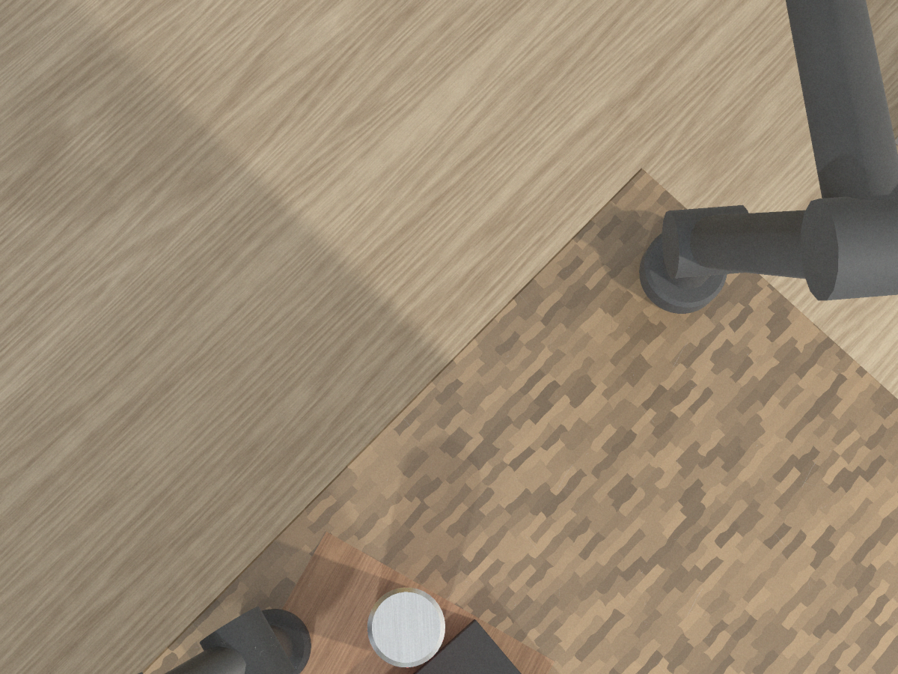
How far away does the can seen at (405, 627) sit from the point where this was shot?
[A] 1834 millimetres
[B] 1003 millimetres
[B]
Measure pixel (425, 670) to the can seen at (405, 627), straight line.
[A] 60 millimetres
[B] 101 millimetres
[B]
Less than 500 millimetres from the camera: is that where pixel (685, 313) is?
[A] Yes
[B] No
[B]
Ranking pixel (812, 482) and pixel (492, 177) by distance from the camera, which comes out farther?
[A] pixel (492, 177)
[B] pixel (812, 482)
[A]
